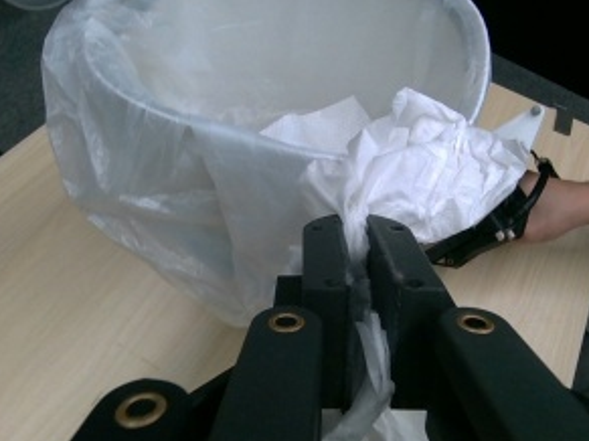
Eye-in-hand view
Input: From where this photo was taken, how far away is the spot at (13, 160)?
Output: Around 474 millimetres.
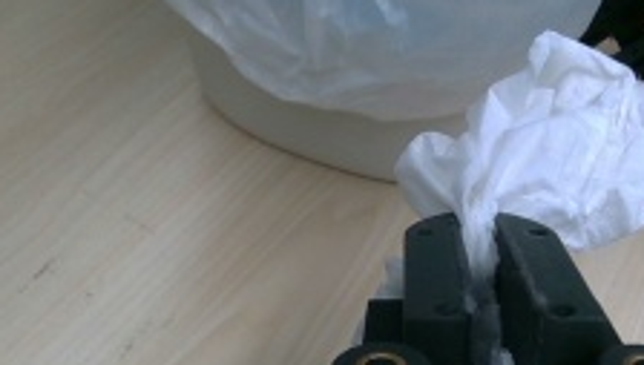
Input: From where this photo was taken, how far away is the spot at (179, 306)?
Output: Around 304 millimetres.
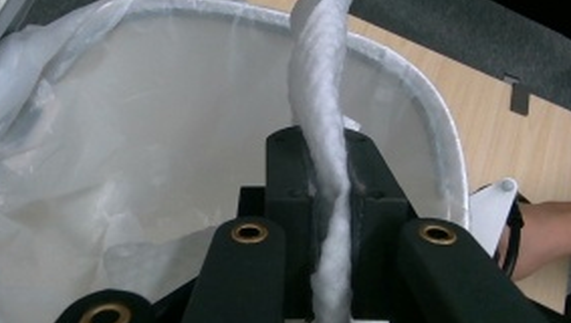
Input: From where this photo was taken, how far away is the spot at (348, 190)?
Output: Around 89 millimetres.
